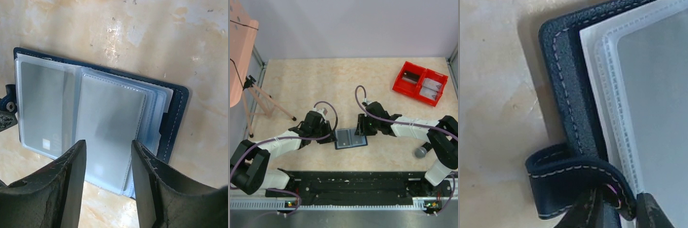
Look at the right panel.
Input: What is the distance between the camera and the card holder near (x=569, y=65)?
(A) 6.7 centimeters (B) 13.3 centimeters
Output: B
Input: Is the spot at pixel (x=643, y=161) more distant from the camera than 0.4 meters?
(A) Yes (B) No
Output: B
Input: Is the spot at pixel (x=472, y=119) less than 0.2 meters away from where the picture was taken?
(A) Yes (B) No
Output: A
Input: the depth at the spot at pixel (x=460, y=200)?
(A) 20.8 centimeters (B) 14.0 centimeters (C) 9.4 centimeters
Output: B
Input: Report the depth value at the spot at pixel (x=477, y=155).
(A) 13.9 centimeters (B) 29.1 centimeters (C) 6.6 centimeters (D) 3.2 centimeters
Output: A
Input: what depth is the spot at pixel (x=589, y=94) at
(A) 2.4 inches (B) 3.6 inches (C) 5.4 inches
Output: C
